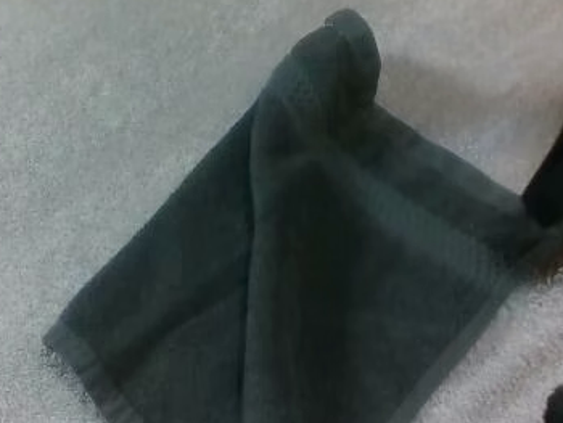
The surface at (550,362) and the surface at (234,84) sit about 25.3 centimetres from each other.
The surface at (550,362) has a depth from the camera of 47.1 centimetres.
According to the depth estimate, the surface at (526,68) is 59.9 centimetres from the camera.
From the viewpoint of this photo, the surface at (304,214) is 51.9 centimetres away.
